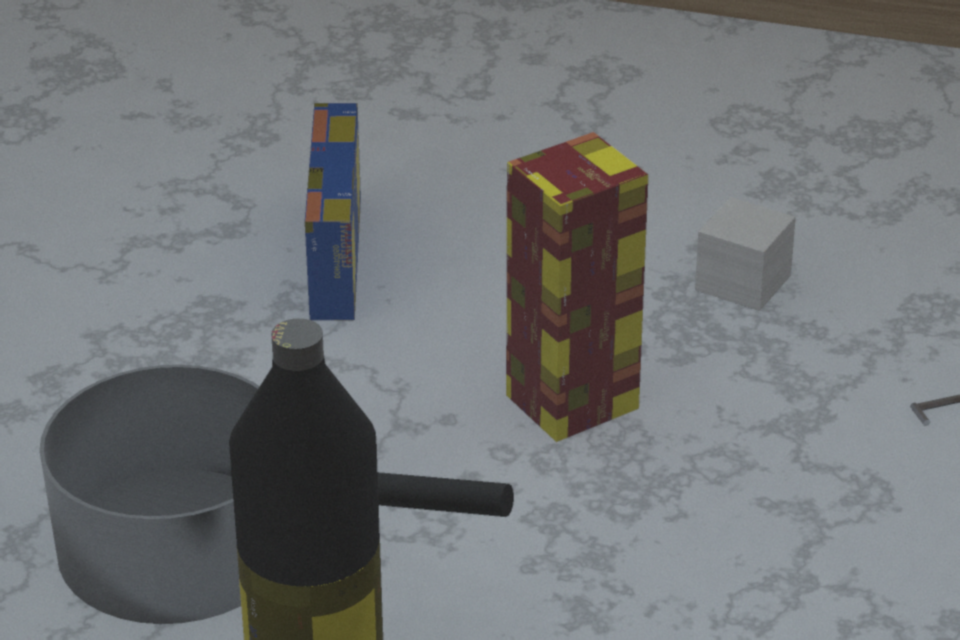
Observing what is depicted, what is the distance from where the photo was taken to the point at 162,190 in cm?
220.8

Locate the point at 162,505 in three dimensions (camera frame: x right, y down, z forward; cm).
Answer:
(-22.7, 13.3, 186.3)

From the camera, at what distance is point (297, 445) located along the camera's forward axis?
59.73 inches

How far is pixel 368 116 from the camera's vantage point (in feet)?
7.561

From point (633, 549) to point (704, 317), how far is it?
287mm

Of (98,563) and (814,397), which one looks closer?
(98,563)

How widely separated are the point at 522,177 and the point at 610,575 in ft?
0.938

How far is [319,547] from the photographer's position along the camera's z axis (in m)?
1.549

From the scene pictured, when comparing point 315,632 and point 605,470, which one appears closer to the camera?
point 315,632

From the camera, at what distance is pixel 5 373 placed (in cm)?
199.9

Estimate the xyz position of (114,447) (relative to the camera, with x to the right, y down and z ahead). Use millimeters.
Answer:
(-262, 91, 1866)

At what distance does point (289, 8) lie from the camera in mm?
2465

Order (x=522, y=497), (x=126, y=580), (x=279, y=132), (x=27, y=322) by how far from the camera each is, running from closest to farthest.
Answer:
(x=126, y=580) < (x=522, y=497) < (x=27, y=322) < (x=279, y=132)

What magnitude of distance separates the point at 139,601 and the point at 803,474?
49.1cm

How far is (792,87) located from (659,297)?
13.96 inches

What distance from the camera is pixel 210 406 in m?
1.861

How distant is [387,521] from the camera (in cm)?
185.5

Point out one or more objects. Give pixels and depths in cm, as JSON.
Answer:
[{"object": "bottle", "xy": [306, 501], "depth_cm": 152.7}, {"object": "box", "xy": [575, 284], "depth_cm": 185.2}]
